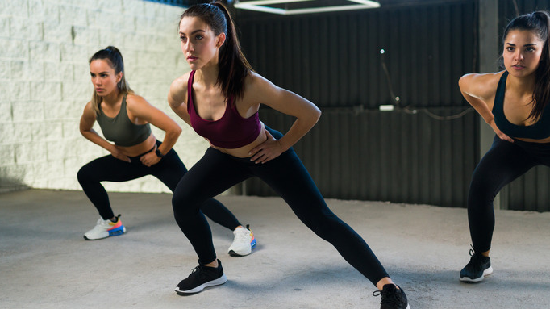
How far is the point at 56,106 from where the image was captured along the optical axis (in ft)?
22.0

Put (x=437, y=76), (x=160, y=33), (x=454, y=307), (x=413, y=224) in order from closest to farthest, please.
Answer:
(x=454, y=307) → (x=413, y=224) → (x=437, y=76) → (x=160, y=33)

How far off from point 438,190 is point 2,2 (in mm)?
4878

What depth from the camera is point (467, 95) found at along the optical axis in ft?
10.5

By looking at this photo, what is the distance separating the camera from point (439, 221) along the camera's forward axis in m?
4.90

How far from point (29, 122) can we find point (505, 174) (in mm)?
5246

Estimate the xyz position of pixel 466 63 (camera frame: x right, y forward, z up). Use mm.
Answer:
(1876, 5851, 892)

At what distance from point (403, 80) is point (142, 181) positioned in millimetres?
3507

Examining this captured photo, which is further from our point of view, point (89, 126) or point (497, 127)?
point (89, 126)

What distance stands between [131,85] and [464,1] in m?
3.95

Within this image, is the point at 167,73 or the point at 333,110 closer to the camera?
the point at 333,110

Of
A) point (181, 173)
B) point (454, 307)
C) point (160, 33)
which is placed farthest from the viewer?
point (160, 33)

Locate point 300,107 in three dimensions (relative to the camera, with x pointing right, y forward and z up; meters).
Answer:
(0.11, 2.59, 0.20)

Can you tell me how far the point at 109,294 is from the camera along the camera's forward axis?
299cm

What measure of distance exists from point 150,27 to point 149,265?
15.2 ft

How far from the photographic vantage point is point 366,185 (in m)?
6.38

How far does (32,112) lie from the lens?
6.53 meters

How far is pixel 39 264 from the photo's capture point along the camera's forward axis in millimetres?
3612

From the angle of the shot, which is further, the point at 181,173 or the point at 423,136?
the point at 423,136

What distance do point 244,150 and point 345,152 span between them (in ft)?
12.7

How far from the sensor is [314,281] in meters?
3.18

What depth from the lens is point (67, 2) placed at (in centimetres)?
663

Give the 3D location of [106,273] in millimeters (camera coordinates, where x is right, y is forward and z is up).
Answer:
(-956, 3380, -674)
